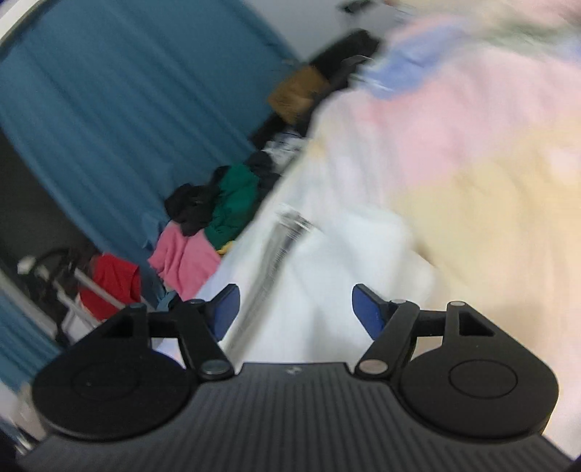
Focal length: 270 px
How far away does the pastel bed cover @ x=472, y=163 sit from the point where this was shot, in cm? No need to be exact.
roughly 23 centimetres

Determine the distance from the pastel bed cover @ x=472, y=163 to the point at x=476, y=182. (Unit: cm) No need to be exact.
roughly 3 centimetres

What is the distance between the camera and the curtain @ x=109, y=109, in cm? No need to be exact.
roughly 110 centimetres

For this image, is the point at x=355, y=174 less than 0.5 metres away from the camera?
yes

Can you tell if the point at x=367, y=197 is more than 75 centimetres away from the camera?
no

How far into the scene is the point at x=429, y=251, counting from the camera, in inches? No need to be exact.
roughly 8 inches

